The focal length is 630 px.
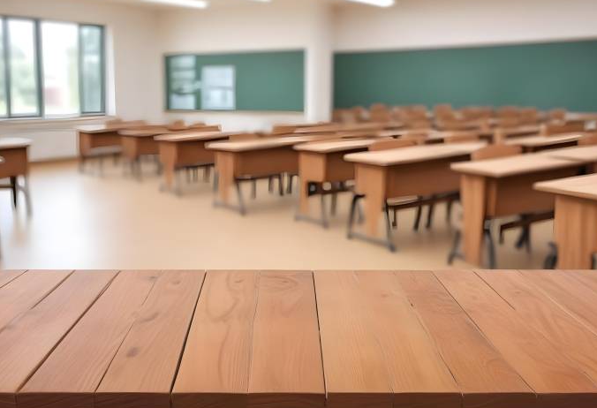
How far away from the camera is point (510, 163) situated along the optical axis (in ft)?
14.6

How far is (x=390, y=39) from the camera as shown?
40.2ft

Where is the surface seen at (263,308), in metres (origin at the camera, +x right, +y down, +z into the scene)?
(-0.09, 0.26, 1.57)

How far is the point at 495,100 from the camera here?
1160 cm

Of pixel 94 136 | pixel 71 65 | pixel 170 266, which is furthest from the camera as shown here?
pixel 71 65

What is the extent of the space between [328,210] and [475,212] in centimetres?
263

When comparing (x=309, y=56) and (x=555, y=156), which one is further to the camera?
(x=309, y=56)

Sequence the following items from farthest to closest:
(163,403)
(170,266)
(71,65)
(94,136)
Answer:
(71,65) → (94,136) → (170,266) → (163,403)

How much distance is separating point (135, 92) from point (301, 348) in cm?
1205

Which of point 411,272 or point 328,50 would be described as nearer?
point 411,272

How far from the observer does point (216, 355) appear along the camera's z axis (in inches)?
51.7

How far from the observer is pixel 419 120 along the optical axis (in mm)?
10648

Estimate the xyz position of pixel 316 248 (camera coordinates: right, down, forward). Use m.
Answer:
(0.15, 0.37, 5.20)

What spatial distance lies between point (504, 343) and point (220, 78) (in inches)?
474

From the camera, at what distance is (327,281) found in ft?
5.88

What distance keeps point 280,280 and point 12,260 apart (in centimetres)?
361

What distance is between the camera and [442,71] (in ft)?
39.2

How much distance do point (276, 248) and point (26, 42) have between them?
800 centimetres

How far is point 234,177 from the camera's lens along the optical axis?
21.7 feet

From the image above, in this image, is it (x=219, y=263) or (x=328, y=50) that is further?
(x=328, y=50)

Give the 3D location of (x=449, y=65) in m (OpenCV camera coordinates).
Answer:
(2.84, -2.61, 11.86)

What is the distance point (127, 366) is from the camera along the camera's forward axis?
4.14ft

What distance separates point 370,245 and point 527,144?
1.83 meters
